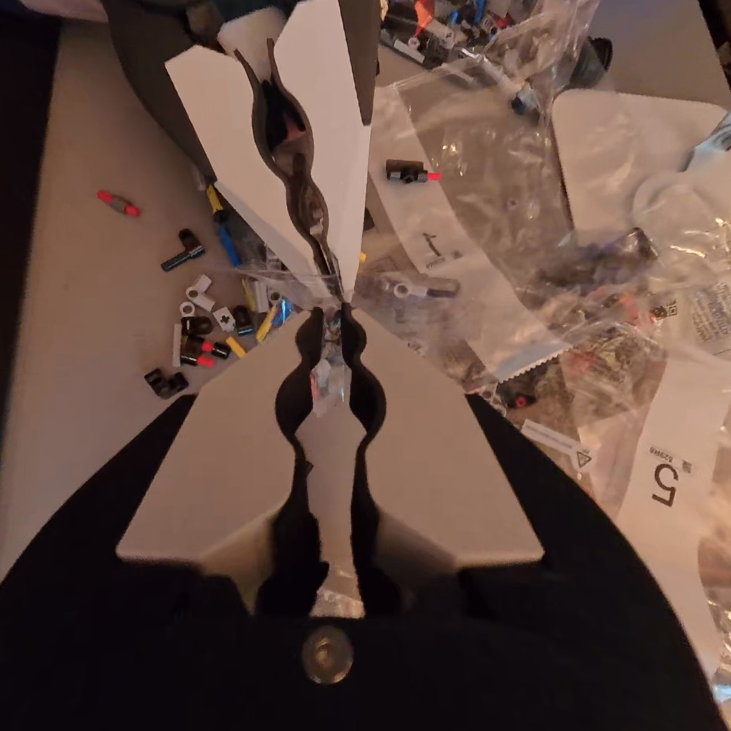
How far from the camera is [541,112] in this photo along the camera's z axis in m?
0.309

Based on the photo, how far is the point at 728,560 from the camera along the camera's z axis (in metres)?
0.233

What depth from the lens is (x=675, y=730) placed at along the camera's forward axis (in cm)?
5.1

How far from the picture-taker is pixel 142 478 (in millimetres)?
72

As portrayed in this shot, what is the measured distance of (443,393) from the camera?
0.097 meters

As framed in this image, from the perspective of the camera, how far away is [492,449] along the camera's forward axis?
0.277 feet

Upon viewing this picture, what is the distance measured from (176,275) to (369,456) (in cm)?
19.3

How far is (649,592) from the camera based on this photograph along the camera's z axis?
0.210ft

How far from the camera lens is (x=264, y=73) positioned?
6.28 inches

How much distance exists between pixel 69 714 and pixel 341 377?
0.189 m

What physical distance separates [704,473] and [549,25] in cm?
28.5

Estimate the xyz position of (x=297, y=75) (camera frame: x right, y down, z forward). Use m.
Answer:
(-0.024, -0.099, 0.143)

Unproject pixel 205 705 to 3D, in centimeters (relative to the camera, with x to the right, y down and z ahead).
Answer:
(-1.7, 3.5, 4.5)

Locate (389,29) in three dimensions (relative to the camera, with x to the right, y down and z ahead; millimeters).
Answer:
(14, -231, 292)

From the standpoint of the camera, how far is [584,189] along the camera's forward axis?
30.6 cm
